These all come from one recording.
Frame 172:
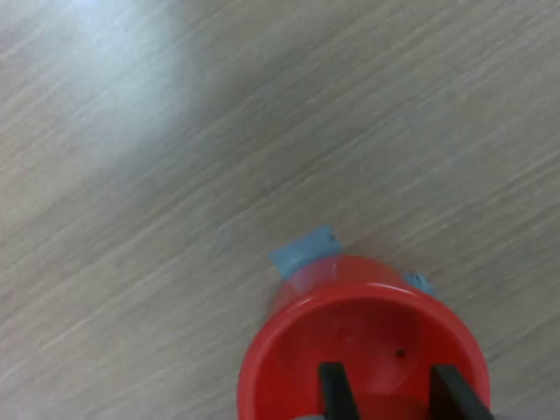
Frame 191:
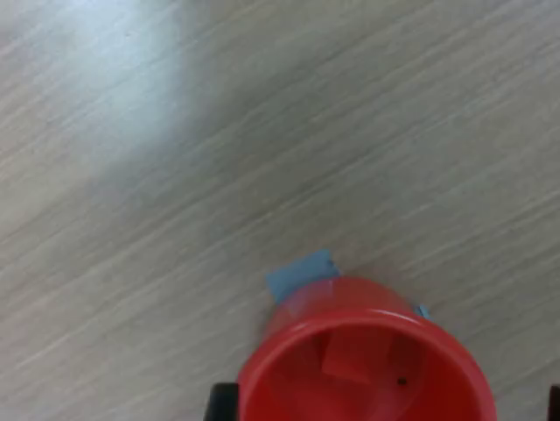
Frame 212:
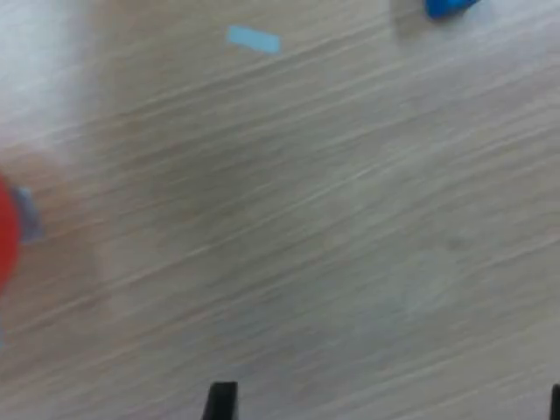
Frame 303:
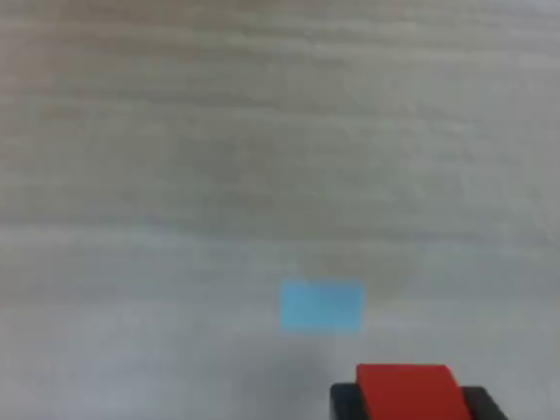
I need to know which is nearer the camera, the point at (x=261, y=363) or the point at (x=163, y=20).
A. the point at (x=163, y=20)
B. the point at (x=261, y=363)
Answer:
A
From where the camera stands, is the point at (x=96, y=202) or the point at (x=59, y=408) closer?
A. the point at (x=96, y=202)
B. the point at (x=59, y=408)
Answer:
A
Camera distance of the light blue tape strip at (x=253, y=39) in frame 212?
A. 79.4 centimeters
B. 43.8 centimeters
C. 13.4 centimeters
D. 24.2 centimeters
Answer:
D
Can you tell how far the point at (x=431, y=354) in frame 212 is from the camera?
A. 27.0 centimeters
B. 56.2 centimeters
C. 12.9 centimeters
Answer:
A
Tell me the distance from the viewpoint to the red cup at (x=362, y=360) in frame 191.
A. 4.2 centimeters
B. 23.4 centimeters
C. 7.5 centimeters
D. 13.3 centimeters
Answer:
B
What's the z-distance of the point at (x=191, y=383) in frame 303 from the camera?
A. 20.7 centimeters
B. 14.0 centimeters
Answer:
A
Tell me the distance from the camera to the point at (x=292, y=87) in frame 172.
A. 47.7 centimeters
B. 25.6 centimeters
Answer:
B
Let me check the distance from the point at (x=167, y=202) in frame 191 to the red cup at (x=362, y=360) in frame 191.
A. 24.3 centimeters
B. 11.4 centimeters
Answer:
B
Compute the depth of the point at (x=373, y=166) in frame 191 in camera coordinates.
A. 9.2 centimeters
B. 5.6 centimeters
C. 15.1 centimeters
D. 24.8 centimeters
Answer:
D
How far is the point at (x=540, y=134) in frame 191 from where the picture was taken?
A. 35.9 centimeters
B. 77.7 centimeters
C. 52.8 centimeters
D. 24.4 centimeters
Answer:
D
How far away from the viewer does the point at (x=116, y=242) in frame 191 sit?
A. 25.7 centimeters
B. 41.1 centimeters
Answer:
A
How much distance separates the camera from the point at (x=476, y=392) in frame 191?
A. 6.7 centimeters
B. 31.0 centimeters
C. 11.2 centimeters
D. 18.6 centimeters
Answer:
D
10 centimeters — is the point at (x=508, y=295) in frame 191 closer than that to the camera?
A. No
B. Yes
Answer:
A
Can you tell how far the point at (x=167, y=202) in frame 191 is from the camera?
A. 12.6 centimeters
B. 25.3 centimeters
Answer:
B
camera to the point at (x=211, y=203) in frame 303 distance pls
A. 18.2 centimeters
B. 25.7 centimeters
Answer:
A
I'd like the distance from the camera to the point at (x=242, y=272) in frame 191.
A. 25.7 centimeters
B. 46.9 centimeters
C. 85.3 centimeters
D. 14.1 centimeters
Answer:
A
